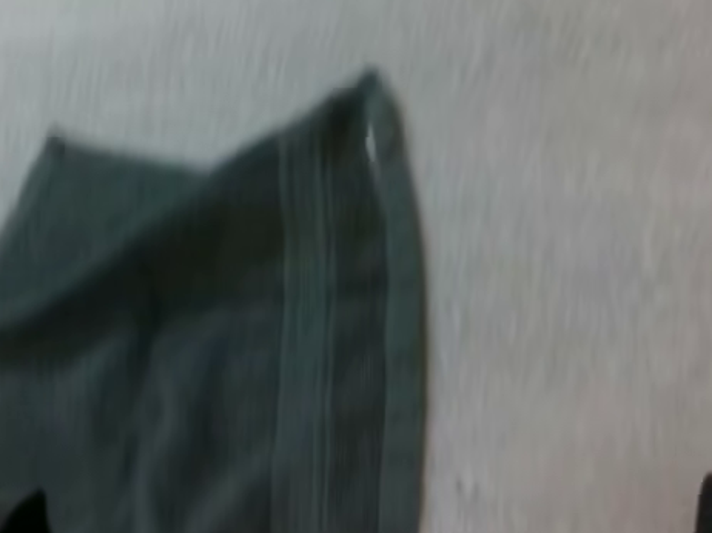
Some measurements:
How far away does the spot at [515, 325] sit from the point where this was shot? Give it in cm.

41.0 cm from the camera.

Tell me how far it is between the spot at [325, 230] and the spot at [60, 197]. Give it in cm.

Estimated: 15.1 cm.

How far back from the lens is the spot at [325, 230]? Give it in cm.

Somewhere near 44.6 cm.

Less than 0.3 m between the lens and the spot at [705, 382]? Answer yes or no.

no

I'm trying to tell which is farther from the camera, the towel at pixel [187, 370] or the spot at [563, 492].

The towel at pixel [187, 370] is further.

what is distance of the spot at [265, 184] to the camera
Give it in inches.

Looks like 18.3 in.

